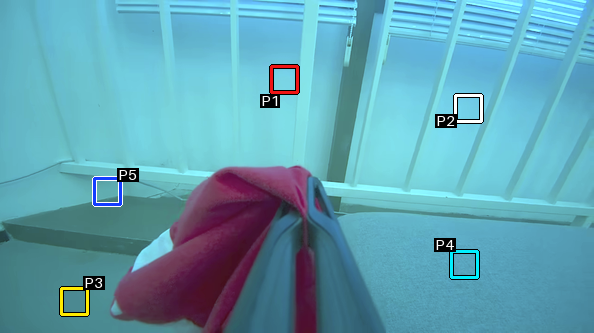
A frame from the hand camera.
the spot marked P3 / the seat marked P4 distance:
36.6 inches
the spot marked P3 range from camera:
23.2 inches
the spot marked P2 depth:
34.7 inches
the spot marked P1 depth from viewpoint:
34.5 inches
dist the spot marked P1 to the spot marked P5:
33.8 inches
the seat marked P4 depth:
13.6 inches
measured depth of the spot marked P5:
36.1 inches
